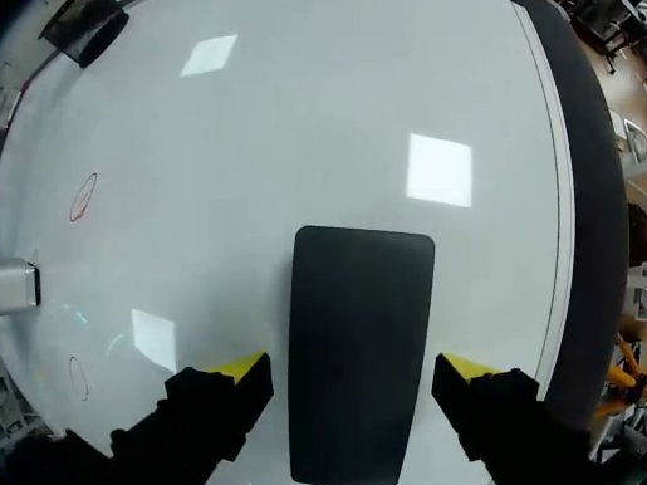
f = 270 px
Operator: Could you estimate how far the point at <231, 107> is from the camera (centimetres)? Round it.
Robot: It's roughly 13 cm from the lens.
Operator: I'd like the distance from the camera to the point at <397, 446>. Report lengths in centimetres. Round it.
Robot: It's about 8 cm away.
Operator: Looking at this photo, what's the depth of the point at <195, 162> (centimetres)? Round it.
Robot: About 13 cm.
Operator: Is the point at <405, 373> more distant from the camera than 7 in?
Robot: no
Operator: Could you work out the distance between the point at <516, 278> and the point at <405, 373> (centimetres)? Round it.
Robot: approx 9 cm
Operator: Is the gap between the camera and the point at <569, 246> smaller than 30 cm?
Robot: yes
